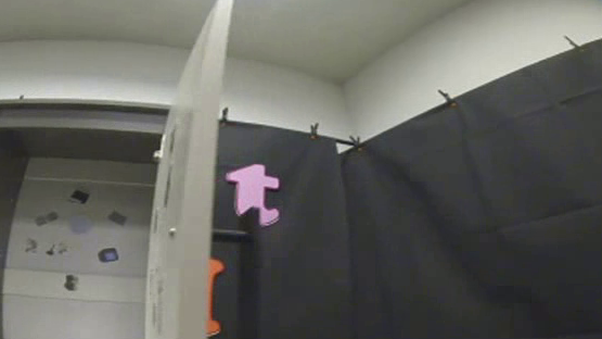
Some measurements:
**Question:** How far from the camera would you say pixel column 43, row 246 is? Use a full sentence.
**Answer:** Relative to the camera, pixel column 43, row 246 sits at a depth of 24.9in.

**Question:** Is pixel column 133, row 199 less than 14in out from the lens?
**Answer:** no

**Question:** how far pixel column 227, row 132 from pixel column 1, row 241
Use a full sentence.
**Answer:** The segment joining pixel column 227, row 132 and pixel column 1, row 241 has a length of 31.3in.

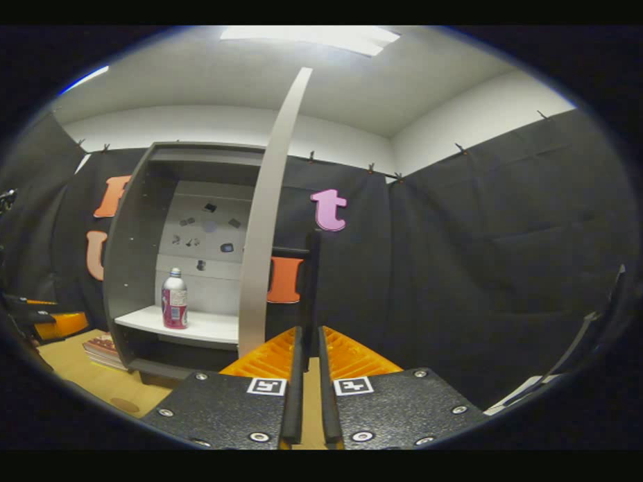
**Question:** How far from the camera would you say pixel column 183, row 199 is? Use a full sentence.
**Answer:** Relative to the camera, pixel column 183, row 199 sits at a depth of 26.8in.

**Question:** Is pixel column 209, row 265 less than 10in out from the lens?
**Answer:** no

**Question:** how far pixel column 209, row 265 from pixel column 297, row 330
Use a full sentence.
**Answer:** The segment joining pixel column 209, row 265 and pixel column 297, row 330 has a length of 25.7in.

